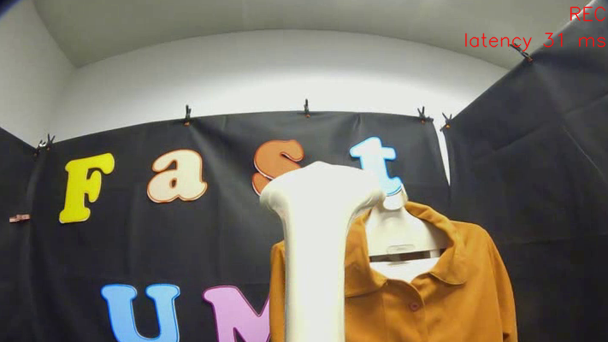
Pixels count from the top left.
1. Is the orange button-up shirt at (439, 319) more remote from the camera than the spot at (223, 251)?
no
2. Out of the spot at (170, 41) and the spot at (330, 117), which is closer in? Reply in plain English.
The spot at (330, 117) is closer to the camera.
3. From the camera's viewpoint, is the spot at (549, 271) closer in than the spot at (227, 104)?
yes
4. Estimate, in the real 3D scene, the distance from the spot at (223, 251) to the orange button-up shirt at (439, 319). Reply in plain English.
I'd say 736 mm.
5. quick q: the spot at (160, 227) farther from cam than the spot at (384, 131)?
no
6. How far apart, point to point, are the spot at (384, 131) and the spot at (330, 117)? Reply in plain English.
The distance is about 256 mm.
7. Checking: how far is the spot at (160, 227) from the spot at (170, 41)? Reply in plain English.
Around 1447 mm.
